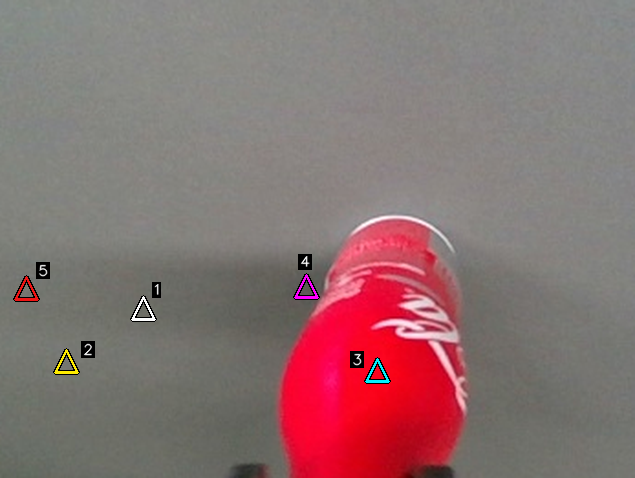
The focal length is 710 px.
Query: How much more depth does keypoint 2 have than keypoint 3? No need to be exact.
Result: about 167 millimeters
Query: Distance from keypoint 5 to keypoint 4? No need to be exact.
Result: about 124 millimeters
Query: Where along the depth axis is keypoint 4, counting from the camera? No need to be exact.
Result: about 302 millimeters
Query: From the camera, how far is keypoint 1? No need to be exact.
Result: about 315 millimeters
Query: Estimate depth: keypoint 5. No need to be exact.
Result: about 320 millimeters
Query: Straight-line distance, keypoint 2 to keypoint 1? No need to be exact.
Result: about 47 millimeters
